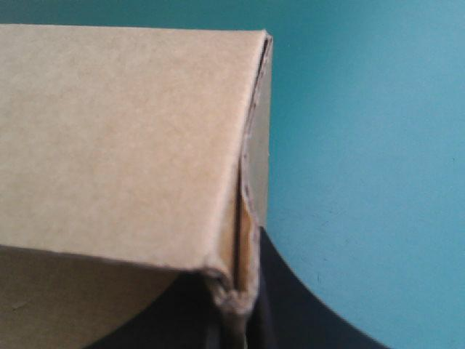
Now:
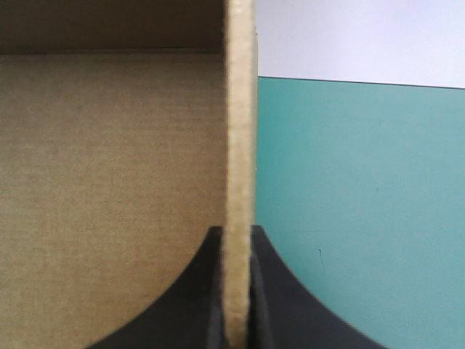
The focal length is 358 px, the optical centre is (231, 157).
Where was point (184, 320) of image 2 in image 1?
on the gripper
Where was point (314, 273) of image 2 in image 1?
[446, 173]
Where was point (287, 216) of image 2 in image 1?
[419, 112]
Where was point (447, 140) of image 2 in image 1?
out of view
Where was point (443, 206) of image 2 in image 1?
out of view
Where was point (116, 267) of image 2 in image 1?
out of view
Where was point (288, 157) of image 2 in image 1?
[428, 55]
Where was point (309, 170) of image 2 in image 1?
[452, 72]
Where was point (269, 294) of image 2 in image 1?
on the gripper
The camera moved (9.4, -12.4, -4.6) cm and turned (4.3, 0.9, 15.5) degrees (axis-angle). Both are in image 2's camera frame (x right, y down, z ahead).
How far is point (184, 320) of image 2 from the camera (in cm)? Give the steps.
Match in image 1: it moves with the camera, so can't triangulate
Depth ≈ 6.8 cm
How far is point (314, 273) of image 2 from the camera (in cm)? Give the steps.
Match in image 1: (446, 173)
Lens distortion: small
Without the rotation = (446, 173) rotated by (-4.3, -0.9, -15.5) degrees = (439, 143)
Parallax in y = 143 − 273 = -130 px
Pixels from centre = 143 − 157 = -14 px
Depth = (focal length × move down − pixels from centre × move ahead) ÷ parallax = (358 × (-12.4) − (-14) × (-4.6)) ÷ (-130) = (-4439.2 − 64.4) ÷ (-130) = -4503.6 ÷ (-130) = 34.6 cm
